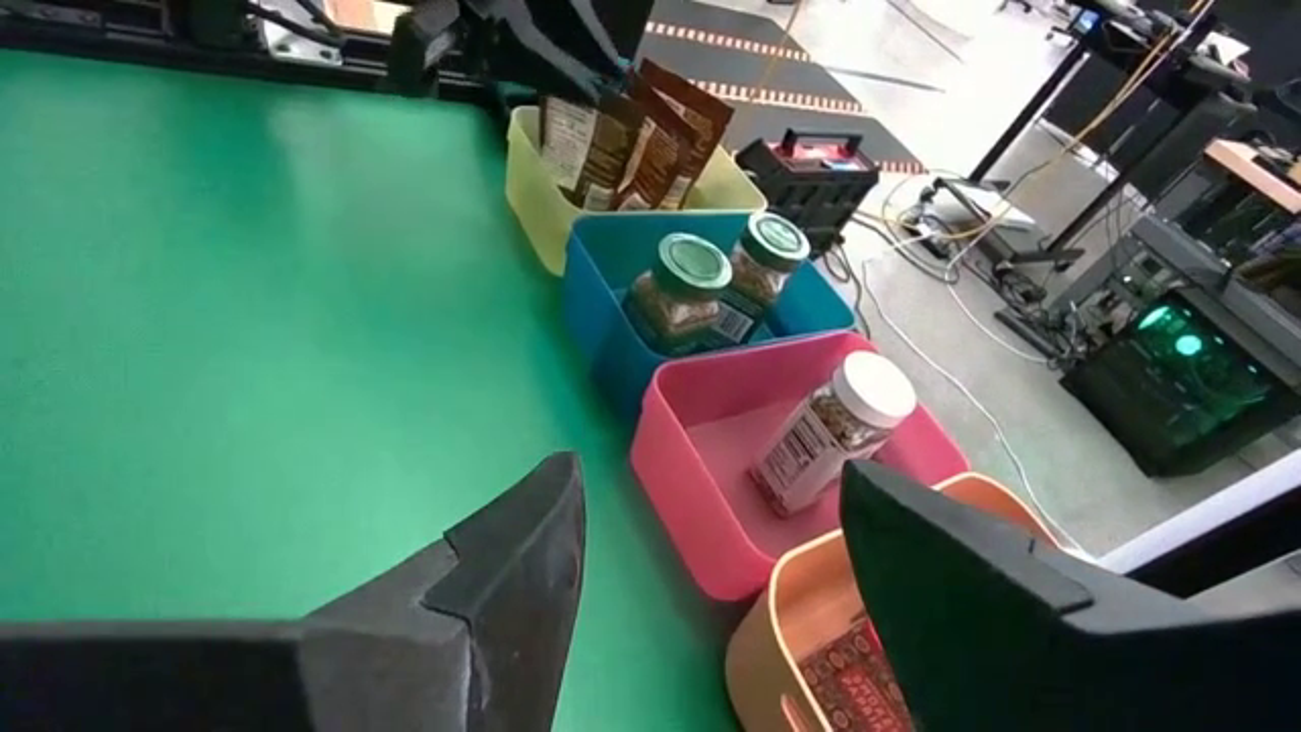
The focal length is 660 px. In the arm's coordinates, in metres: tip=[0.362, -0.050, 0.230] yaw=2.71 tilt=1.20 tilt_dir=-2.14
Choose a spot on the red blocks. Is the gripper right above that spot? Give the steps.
Red blocks: pixel (844, 682)
Going straight down, the gripper lands: below the picture
Gap right in the picture ≈ 0.151 m
Gap up in the picture ≈ 0.060 m
Picture right, in the arm's axes = (cos(yaw), sin(yaw)) = (cos(2.71), sin(2.71)) = (-0.908, 0.418)
Picture up, in the arm's axes = (-sin(yaw), cos(yaw)) = (-0.418, -0.908)
Move = gap right · picture right + gap up · picture up = 0.151 · (-0.908, 0.418) + 0.060 · (-0.418, -0.908) = (-0.162, 0.009) m
Goal = tip + move = (0.362, -0.050) + (-0.162, 0.009) = (0.200, -0.041) m
Distance to move = √((-0.162)² + 0.009²) = 0.162 m
Lined up (within 0.02 m)? 0.162 ≥ 0.02, so no
